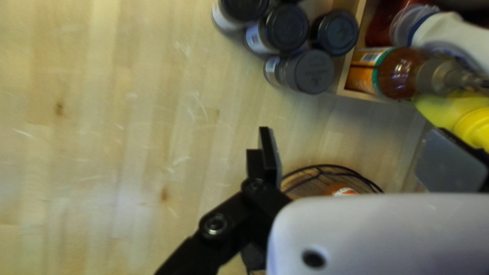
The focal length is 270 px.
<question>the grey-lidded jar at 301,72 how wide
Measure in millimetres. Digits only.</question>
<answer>37</answer>
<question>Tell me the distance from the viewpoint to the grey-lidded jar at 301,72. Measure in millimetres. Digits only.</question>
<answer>259</answer>
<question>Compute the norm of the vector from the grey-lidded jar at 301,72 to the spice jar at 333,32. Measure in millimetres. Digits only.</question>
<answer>50</answer>
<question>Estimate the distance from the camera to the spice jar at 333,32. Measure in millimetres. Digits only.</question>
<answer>261</answer>
